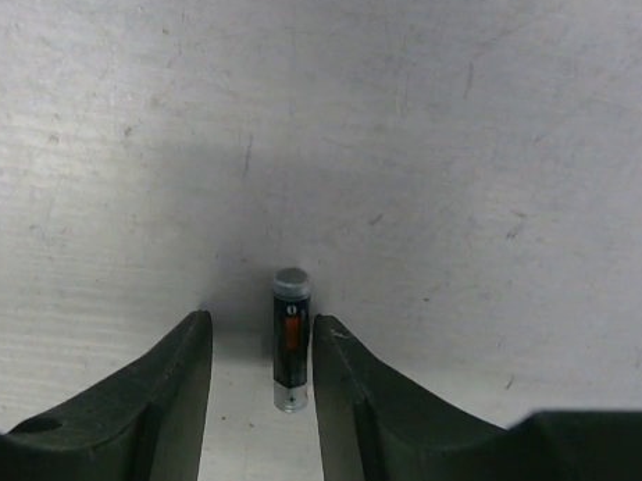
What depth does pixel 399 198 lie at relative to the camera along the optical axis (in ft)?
0.454

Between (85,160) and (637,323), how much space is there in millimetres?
158

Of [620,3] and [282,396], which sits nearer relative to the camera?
[620,3]

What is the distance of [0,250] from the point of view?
0.132m

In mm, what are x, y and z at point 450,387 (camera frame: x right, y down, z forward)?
(39, 45, 169)

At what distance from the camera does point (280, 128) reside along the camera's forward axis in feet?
0.416

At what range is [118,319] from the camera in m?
0.145

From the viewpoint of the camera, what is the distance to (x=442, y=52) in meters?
0.124

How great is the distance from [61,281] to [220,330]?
0.145 ft

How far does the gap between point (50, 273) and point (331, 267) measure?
73mm

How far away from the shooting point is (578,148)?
138mm

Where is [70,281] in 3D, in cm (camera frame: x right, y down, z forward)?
(-6.6, 1.1, 13.8)

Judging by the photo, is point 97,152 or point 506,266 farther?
point 506,266

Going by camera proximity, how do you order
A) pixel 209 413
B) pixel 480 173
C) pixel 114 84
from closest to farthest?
pixel 114 84, pixel 480 173, pixel 209 413

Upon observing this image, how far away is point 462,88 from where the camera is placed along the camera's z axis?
128 millimetres

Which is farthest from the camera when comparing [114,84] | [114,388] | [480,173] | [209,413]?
[209,413]

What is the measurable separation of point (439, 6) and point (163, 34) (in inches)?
2.32

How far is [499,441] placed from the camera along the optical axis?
3.8cm

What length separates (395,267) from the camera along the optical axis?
14.7cm

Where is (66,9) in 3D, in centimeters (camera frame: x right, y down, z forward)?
(-5.3, -4.8, 11.0)

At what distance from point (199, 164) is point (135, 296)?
4.1 cm

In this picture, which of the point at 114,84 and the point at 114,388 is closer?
the point at 114,388
